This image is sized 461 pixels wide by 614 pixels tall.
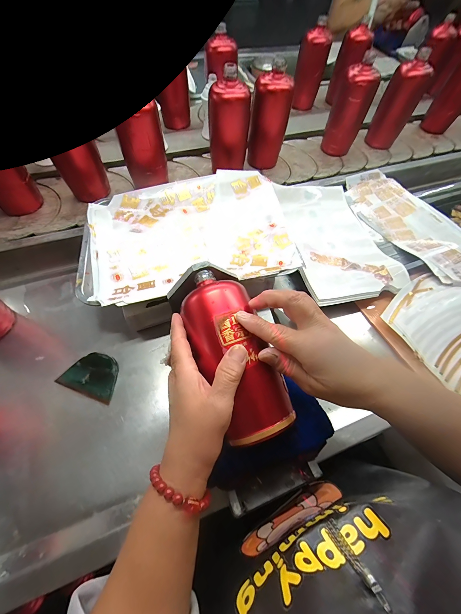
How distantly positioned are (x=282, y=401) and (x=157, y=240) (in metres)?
0.340

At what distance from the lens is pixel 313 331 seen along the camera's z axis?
220 millimetres

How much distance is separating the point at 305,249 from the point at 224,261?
0.177 m

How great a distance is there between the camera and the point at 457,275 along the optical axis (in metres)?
0.441

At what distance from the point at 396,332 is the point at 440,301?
11.1 cm

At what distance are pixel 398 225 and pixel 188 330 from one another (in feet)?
1.750

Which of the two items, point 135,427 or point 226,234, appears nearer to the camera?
point 135,427

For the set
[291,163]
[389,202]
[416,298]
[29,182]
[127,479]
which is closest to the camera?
[127,479]

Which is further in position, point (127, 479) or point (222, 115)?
point (222, 115)

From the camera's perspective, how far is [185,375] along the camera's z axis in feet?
0.732

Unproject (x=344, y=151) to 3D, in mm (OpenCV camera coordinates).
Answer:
(302, -414, 655)

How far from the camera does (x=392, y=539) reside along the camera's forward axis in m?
0.171

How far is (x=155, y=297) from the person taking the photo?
34.0cm

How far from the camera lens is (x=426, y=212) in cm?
53.8

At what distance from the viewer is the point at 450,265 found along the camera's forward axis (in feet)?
1.483

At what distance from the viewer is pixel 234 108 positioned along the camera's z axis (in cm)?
47.9

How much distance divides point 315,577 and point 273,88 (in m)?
0.699

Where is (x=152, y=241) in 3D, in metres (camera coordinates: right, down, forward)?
(-0.138, -0.117, 0.437)

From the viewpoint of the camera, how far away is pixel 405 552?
0.161 meters

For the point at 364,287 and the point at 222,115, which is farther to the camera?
the point at 222,115

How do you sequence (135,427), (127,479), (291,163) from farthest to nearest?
(291,163) > (135,427) > (127,479)

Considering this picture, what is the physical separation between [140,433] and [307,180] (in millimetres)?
627

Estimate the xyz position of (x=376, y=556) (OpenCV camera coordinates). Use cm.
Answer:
(10.1, 17.2, 17.0)
